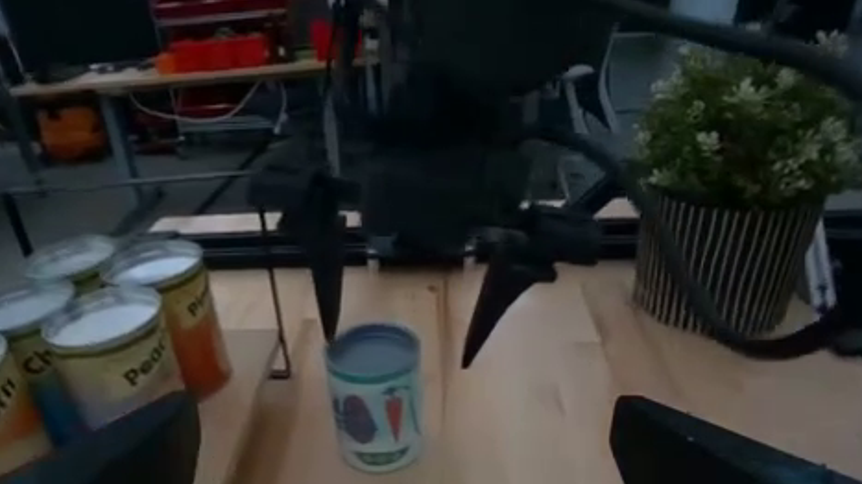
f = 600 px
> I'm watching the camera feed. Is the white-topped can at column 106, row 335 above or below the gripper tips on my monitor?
above
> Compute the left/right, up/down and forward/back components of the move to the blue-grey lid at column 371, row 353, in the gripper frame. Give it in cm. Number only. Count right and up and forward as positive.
[-0.7, -10.2, 27.6]
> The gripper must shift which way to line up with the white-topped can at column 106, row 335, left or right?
left
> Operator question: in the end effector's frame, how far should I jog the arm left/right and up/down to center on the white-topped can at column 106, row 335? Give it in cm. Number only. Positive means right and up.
[-15.1, -6.1]
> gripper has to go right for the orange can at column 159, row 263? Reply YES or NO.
NO
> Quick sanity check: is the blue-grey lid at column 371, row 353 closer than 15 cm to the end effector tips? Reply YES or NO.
NO
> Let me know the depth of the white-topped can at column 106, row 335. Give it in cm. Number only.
32.2
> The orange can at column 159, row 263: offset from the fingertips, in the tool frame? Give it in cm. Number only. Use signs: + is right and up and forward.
[-14.8, -4.2, 28.7]
